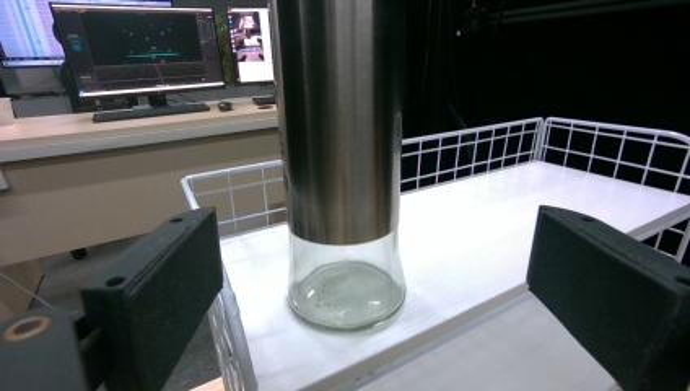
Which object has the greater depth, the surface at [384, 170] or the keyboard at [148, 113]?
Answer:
the keyboard at [148, 113]
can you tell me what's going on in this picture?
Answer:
a dark two-fingered gripper is positioned around a metal and glass container on a white surface with a wire rail, with a desk and computer screens in the background.
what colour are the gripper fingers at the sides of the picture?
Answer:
black or very dark grey
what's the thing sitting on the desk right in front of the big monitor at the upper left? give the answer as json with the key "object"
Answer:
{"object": "keyboard"}
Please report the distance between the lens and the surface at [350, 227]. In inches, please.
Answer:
5.9 inches
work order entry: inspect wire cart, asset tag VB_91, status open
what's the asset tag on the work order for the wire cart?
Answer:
the asset tag is VB_91.
